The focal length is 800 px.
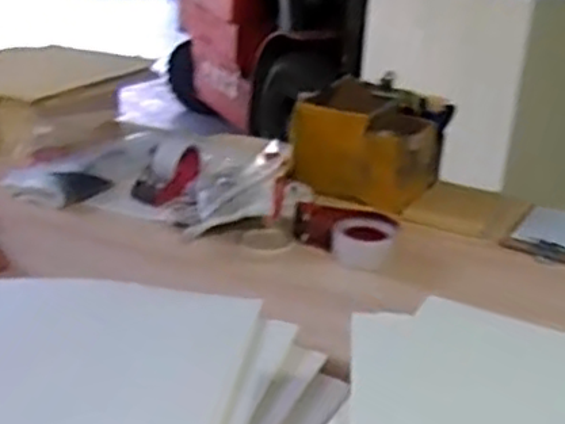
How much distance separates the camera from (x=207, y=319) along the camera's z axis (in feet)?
2.966

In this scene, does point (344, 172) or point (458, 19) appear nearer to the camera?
point (344, 172)

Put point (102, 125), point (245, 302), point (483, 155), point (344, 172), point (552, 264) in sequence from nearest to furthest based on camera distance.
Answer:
point (245, 302)
point (552, 264)
point (344, 172)
point (102, 125)
point (483, 155)

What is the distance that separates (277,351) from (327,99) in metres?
0.685

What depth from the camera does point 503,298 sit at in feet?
3.537

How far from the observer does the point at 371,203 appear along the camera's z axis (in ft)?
4.359

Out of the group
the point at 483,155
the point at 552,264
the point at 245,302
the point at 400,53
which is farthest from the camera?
the point at 400,53

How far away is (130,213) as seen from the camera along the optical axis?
1.270m

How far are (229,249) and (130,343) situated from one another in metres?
0.349

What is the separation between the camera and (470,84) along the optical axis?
2267 millimetres

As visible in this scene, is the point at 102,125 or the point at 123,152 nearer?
the point at 123,152

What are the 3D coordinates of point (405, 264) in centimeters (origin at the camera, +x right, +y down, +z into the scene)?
(17.3, 7.4, 113.0)

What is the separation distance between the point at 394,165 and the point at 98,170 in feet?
1.652

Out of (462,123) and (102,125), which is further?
(462,123)

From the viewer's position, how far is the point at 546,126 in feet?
6.659

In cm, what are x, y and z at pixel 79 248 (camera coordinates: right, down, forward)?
(-29.6, 5.3, 115.7)

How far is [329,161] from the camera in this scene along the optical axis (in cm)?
132.2

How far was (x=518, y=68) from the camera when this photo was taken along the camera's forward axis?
83.04 inches

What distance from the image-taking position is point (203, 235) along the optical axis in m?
1.181

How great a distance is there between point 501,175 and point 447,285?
3.810 ft

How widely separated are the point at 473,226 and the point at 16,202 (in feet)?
2.419

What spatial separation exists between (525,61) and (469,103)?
227 millimetres

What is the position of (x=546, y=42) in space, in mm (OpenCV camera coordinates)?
(655, -420, 2013)
